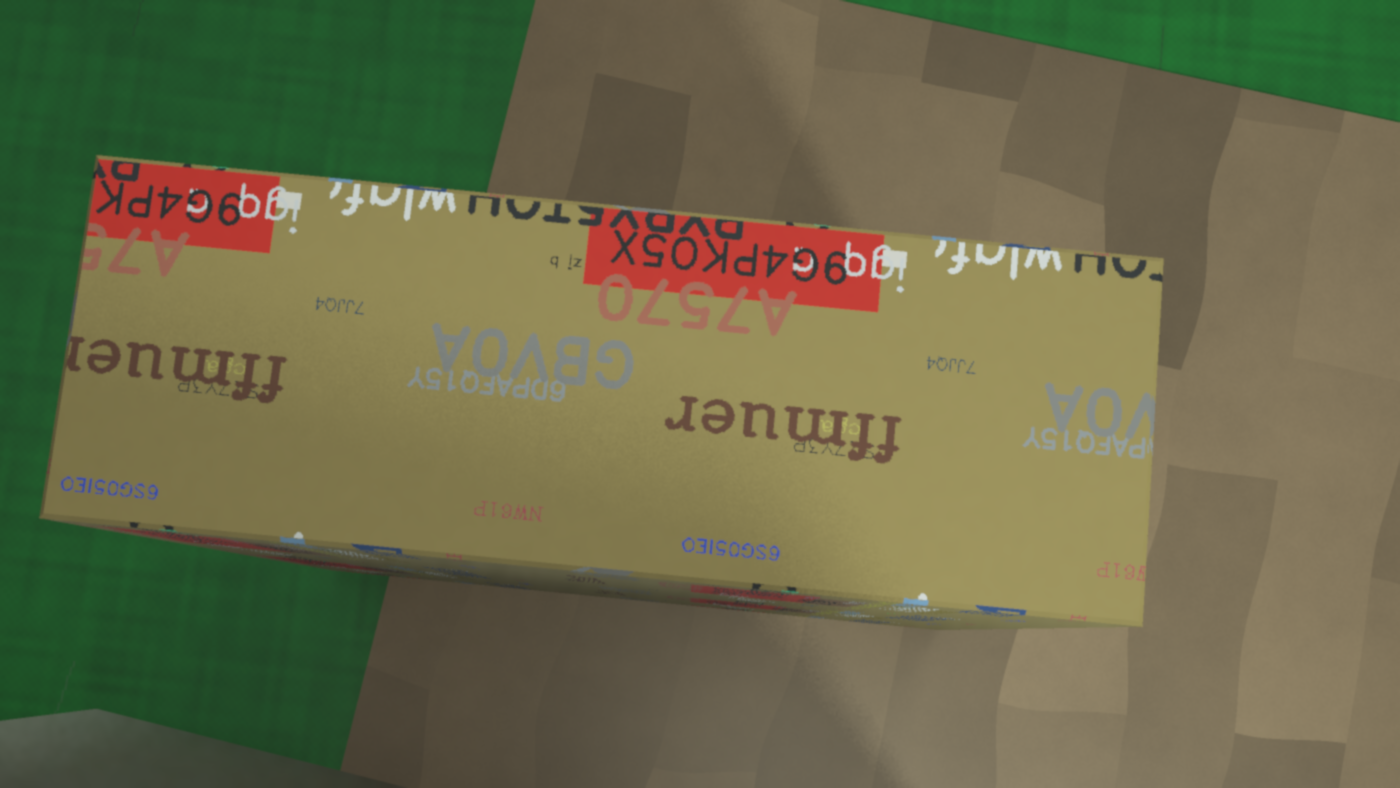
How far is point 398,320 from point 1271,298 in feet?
1.002

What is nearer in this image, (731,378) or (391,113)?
(731,378)

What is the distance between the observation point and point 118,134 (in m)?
0.481

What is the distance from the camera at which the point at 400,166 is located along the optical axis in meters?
0.480

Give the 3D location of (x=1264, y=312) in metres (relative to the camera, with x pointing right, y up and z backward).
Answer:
(0.164, 0.024, -0.474)

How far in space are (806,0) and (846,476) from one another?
267mm

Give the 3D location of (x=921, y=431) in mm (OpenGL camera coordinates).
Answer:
(35, -6, -255)

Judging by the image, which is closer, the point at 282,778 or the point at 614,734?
the point at 282,778

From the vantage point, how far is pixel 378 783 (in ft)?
1.467

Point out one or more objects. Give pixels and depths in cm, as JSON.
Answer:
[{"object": "box", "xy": [610, 399], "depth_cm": 25.6}]

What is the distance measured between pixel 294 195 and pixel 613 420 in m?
0.063

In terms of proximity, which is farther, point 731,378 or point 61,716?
point 61,716

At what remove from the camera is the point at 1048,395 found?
25.6 centimetres

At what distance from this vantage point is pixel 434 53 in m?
0.485

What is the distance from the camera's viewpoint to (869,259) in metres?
0.259

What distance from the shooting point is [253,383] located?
256 mm

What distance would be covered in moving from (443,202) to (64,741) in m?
0.201

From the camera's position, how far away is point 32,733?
1.264 ft
